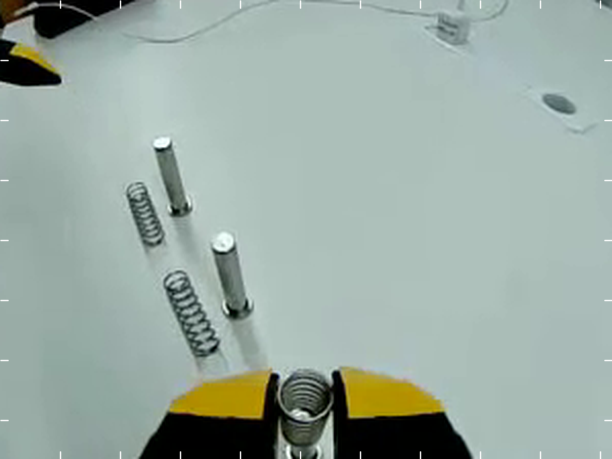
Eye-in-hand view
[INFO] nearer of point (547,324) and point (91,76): Point (547,324).
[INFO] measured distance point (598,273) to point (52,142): 461 mm.
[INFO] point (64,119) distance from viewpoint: 370 mm.
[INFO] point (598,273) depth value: 247 mm.
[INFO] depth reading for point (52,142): 347 mm.
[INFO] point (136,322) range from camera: 230 mm.
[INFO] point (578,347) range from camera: 213 mm.
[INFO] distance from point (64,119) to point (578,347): 465 mm.
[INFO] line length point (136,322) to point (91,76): 338 mm.
